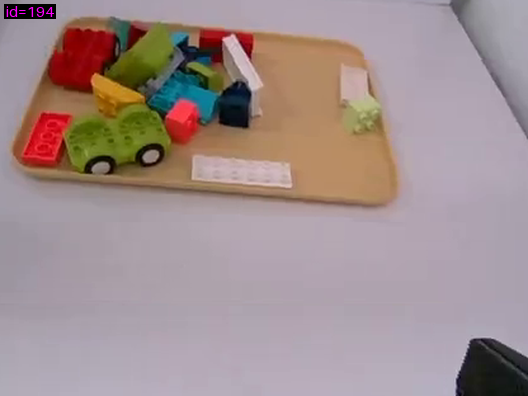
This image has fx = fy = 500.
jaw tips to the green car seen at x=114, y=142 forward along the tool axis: 0.37 m
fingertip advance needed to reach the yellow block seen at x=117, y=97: 0.42 m
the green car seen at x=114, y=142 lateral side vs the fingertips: left
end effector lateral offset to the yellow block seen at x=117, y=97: 0.11 m to the left
